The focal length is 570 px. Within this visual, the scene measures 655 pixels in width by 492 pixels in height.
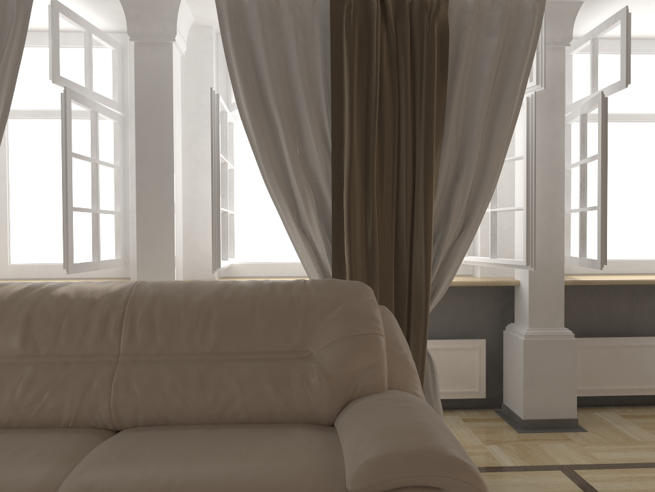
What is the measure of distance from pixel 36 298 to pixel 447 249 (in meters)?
1.77

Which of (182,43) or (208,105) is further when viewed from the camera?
(208,105)

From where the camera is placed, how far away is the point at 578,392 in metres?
3.40

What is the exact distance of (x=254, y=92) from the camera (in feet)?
8.79

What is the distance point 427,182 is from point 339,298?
2.82 feet

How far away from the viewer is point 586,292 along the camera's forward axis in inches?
138

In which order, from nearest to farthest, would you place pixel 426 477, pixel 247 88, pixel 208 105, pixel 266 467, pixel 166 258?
1. pixel 426 477
2. pixel 266 467
3. pixel 247 88
4. pixel 166 258
5. pixel 208 105

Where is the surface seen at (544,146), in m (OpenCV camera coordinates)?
(1.19, -0.54, 3.10)

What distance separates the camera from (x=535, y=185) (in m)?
2.91

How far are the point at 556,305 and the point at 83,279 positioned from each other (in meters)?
2.76

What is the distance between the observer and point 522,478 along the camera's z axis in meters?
2.47

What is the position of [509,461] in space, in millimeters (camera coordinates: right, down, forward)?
(854, 1010, 2662)

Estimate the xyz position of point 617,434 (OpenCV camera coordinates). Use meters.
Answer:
(1.54, 1.00, 3.01)

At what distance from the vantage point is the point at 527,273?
10.3ft

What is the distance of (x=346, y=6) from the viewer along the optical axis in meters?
2.60

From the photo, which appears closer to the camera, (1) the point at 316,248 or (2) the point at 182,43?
(1) the point at 316,248

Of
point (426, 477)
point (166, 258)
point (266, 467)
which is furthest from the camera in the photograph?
point (166, 258)

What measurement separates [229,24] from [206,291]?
1.33m

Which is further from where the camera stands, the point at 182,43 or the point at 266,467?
the point at 182,43

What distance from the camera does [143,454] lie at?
5.01 ft

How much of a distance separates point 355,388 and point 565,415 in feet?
5.81

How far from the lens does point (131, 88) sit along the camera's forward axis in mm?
3339

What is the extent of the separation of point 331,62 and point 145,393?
1653mm
